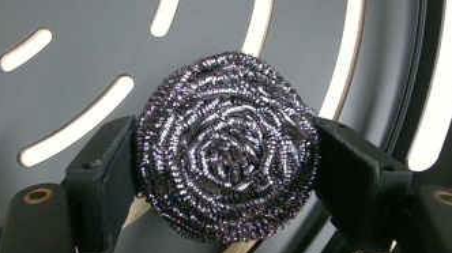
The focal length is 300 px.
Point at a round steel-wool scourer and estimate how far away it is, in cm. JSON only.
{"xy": [226, 139], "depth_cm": 6.9}
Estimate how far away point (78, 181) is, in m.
0.065
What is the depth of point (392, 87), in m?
0.127
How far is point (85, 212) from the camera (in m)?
0.066
